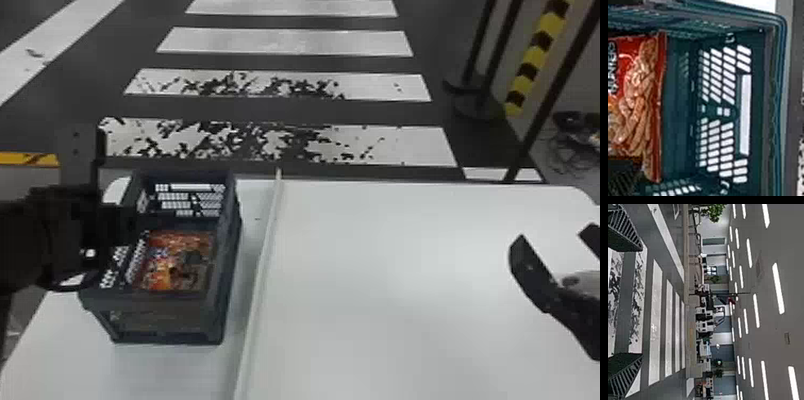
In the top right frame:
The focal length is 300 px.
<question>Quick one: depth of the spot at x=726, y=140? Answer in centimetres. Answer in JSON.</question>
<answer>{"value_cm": 36.6}</answer>
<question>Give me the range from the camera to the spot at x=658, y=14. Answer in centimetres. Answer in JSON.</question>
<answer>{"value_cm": 26.6}</answer>
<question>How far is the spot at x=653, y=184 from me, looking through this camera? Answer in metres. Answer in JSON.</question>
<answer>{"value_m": 0.389}</answer>
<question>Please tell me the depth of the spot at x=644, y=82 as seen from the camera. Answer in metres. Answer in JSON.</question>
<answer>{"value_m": 0.327}</answer>
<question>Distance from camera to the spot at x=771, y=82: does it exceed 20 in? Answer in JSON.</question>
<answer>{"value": false}</answer>
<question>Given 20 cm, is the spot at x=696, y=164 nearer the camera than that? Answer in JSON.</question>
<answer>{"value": false}</answer>
